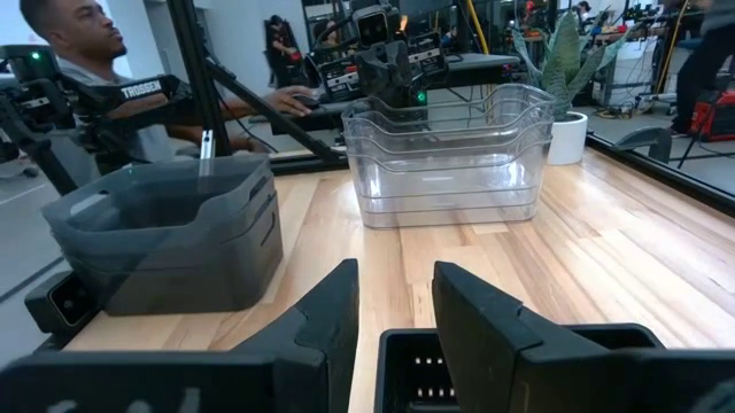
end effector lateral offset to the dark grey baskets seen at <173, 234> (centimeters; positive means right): -18.2
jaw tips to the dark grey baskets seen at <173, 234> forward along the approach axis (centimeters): 20.5
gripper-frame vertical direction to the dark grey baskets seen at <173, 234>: down
